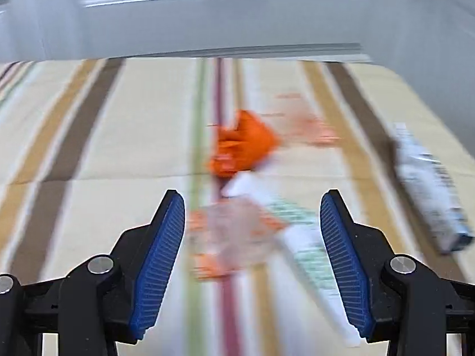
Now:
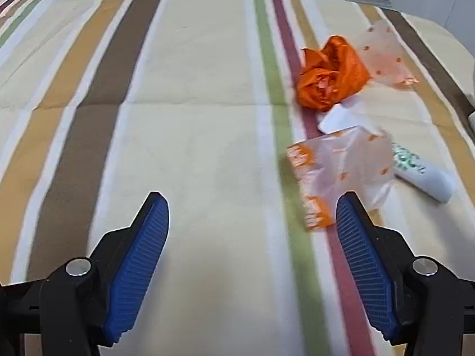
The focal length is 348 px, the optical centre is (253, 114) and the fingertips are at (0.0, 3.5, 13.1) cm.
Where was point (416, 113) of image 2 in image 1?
[331, 169]
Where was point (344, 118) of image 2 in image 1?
[244, 184]
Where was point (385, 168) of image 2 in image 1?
[257, 231]
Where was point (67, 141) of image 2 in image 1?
[33, 211]
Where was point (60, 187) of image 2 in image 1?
[26, 246]
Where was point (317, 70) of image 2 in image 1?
[223, 142]
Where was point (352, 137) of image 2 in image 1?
[234, 204]
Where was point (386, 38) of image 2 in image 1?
[307, 99]
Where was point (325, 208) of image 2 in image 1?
[210, 263]
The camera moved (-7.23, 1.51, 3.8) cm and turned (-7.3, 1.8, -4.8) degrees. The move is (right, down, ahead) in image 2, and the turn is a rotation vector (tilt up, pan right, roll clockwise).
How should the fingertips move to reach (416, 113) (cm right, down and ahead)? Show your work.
Match in image 1: (331, 169)
Lens distortion: too large to triangulate
Depth by eye: about 24.8 cm
Right of the camera: about 12.6 cm
Down from the camera: about -0.1 cm
Offset = (right, down, depth) - fingertips = (12.6, -0.1, 24.8) - (0.0, 3.5, 13.1) = (12.6, -3.6, 11.7) cm
Between the fingers? no
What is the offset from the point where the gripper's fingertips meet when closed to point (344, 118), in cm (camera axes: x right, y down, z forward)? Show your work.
Match in image 1: (244, 184)
Lens distortion: small
Corrected for the turn = (244, 184) rotated by (7.3, -1.8, 4.8) degrees = (229, 137)
Shift in x = 229 - 344 = -115 px
Pixels from centre = 229 - 253 = -24 px
Depth = (focal length * move right - pixels from centre * move ahead) / shift = (348 * (-7.23) - (-24) * 3.8) / (-115) = (-2516.04 - (-91.2)) / (-115) = -2424.84 / (-115) = 21.1 cm
Right of the camera = (x - centre x) * depth / focal length = (344 - 253) * 21.1 / 348 = 5.5 cm
Down from the camera = (y - centre y) * depth / focal length = (118 - 114) * 21.1 / 348 = 0.2 cm
Offset = (right, down, depth) - fingertips = (5.5, 0.2, 21.1) - (0.0, 3.5, 13.1) = (5.5, -3.3, 8.0) cm
Between the fingers? no
